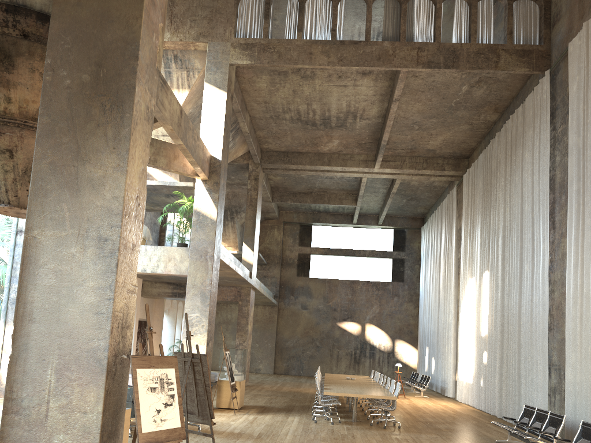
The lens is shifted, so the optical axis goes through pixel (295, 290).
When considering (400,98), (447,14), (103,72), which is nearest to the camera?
(103,72)

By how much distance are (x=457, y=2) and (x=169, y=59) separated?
7.72 metres

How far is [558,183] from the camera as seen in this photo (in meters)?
11.7

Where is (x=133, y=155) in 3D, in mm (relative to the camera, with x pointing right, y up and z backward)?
(-1828, 1515, -5706)

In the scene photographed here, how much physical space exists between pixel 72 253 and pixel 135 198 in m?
0.94

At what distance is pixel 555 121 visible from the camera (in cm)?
1200

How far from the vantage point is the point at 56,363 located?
5.39m

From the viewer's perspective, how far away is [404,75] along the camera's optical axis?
42.8 feet

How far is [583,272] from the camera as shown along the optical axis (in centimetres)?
992

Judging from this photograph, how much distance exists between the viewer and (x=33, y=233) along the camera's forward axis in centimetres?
557

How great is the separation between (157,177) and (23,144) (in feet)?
24.7

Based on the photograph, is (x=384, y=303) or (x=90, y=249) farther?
(x=384, y=303)

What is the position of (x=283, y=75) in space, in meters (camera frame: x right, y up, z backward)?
(-0.35, 6.13, -14.47)

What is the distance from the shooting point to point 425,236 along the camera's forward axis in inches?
1070

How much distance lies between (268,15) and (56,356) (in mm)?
11059

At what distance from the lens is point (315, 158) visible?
20113 millimetres

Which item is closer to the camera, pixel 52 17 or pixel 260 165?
pixel 52 17

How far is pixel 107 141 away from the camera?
18.5 ft

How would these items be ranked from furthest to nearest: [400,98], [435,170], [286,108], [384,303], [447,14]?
1. [384,303]
2. [435,170]
3. [447,14]
4. [286,108]
5. [400,98]

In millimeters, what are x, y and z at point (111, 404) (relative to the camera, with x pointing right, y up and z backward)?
(-1998, -1236, -5496)

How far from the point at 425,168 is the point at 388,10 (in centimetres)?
754

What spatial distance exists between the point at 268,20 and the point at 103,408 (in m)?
11.3

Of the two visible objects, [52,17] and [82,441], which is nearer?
[82,441]
